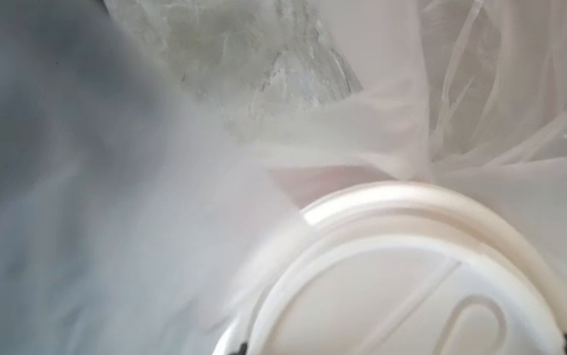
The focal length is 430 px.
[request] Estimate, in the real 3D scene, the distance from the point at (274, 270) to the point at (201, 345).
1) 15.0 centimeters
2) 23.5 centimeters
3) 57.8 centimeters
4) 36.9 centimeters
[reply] 2
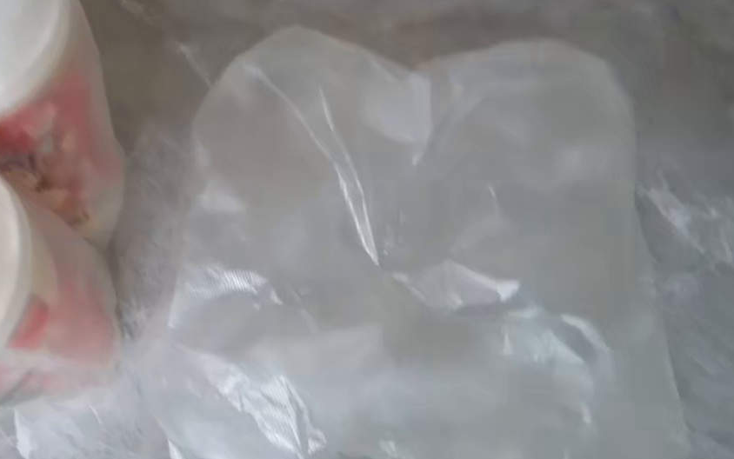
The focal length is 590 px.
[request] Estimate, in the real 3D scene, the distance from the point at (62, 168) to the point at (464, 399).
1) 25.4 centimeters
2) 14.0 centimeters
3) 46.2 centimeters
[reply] 1
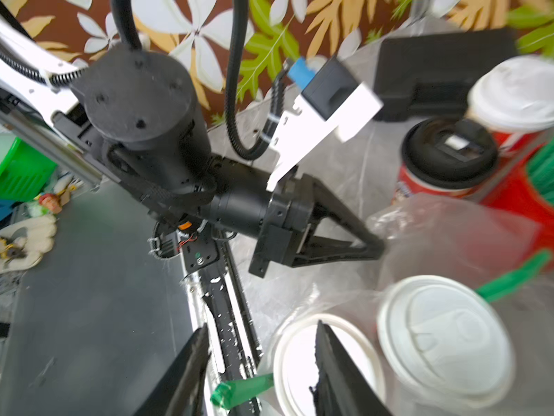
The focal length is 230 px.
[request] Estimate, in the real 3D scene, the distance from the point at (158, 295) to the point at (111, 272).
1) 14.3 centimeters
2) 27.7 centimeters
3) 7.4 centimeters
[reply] 1
